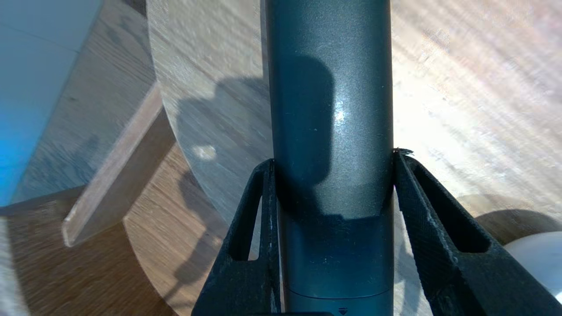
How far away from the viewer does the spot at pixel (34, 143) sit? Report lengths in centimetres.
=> approx. 76.6 centimetres
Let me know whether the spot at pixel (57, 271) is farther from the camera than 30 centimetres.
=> no
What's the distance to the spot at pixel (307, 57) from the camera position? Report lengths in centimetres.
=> approx. 10.2 centimetres
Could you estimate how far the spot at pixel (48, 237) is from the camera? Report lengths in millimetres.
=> approx. 205 millimetres
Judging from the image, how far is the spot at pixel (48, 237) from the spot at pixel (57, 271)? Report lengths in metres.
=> approx. 0.026 metres
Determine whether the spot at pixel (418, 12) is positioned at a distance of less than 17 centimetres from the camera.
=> yes
